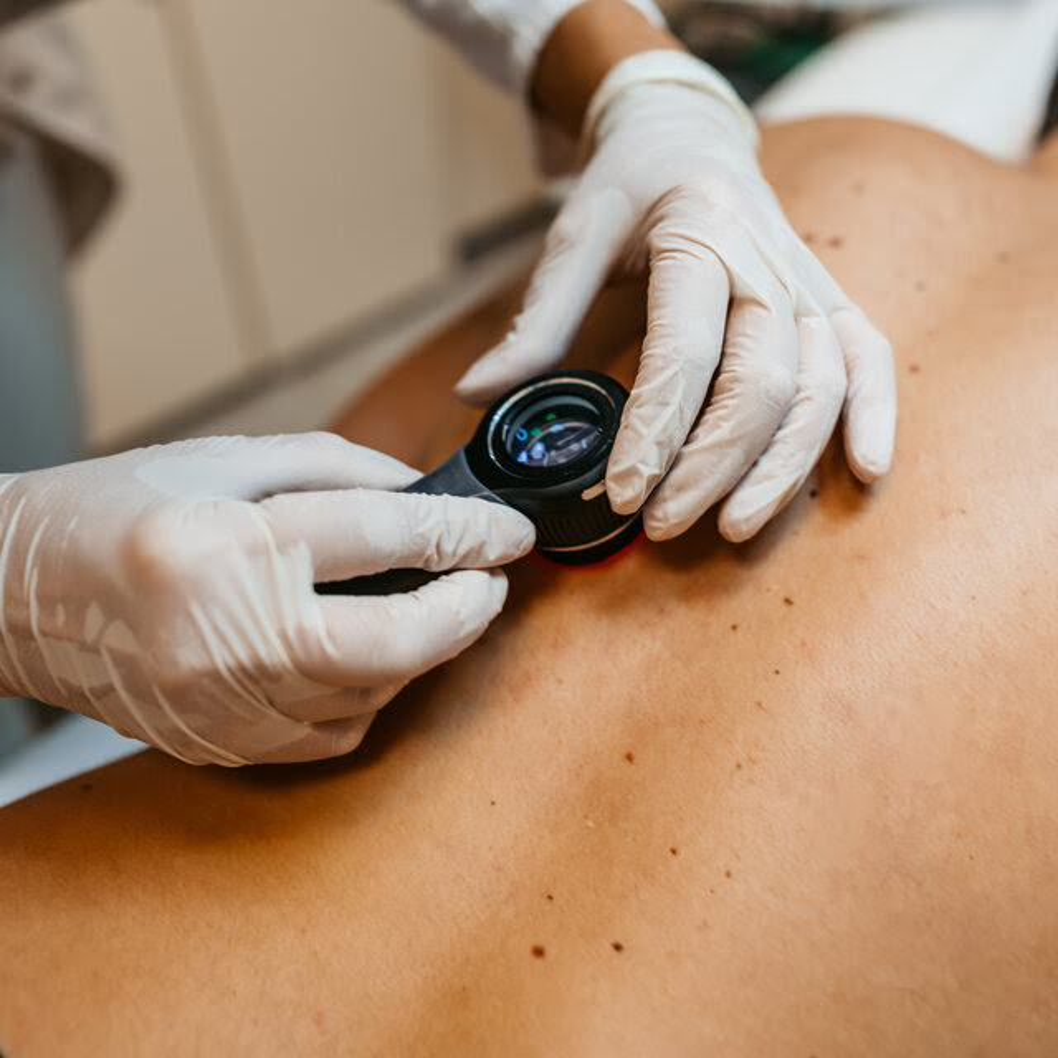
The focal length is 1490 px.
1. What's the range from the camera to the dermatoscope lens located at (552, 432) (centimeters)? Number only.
41.7
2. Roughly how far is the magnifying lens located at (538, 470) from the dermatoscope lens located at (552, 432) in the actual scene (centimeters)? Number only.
2.3
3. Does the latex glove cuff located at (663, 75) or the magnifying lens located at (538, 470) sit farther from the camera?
latex glove cuff
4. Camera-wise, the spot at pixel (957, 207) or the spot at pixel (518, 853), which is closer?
spot at pixel (518, 853)
